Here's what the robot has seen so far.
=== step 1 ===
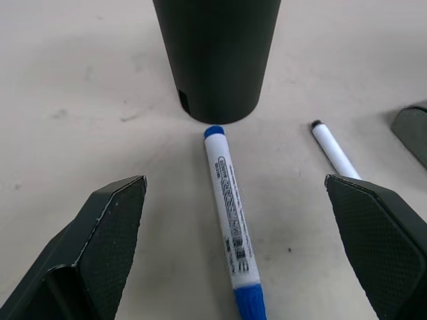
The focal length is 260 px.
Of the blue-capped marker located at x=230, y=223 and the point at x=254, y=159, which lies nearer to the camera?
the blue-capped marker located at x=230, y=223
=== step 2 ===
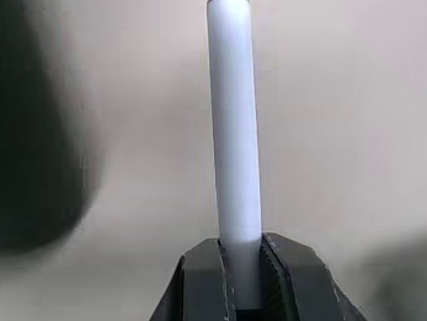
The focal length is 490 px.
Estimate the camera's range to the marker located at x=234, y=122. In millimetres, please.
roughly 89mm
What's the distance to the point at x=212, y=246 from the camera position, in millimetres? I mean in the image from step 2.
roughly 87mm
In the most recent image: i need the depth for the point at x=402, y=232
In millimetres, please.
roughly 146mm
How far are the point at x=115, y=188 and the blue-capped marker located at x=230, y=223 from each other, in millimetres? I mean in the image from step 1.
roughly 57mm
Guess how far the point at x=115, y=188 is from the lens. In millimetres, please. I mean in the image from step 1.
roughly 80mm
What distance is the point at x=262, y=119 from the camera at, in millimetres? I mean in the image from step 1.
roughly 165mm
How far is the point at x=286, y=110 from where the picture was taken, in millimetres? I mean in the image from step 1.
roughly 168mm
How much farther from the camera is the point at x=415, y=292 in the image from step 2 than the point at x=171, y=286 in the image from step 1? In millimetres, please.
22mm
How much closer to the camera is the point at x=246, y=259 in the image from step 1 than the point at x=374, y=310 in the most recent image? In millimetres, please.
23mm
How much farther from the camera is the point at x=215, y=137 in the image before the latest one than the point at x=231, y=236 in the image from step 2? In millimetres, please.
55mm
